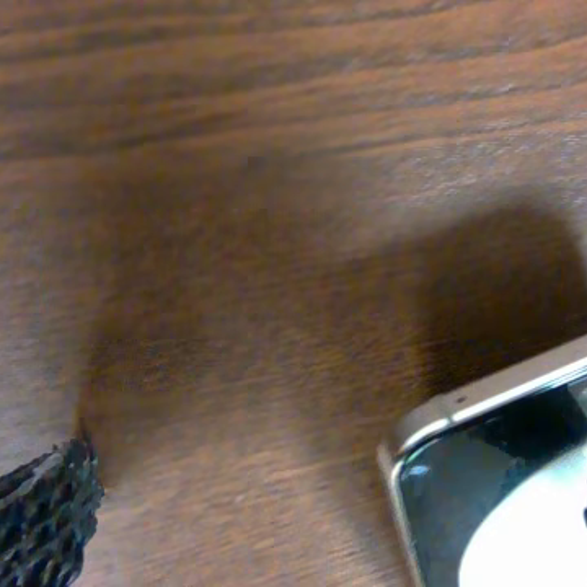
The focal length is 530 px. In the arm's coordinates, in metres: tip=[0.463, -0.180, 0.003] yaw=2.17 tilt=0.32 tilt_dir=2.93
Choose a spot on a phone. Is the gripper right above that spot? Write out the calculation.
Phone: at (494, 449)
Going straight down, the gripper lands at: (330, 437)
Gap right in the image ≈ 0.025 m
Gap up in the image ≈ 0.007 m (measured parallel to the ground, though from here the point appears below the landing spot)
Image right, in the arm's axes = (cos(yaw), sin(yaw)) = (cos(2.17), sin(2.17)) = (-0.564, 0.826)
Image up, in the arm's axes = (-sin(yaw), cos(yaw)) = (-0.826, -0.564)
Move = gap right × image right + gap up × image up = 0.025 × (-0.564, 0.826) + 0.007 × (-0.826, -0.564) = (-0.020, 0.017) m
New position = tip + move = (0.463, -0.180) + (-0.020, 0.017) = (0.443, -0.163) m
Length of the move = √((-0.020)² + 0.017²) = 0.026 m
Lined up (within 0.02 m)? 0.026 ≥ 0.02, so no
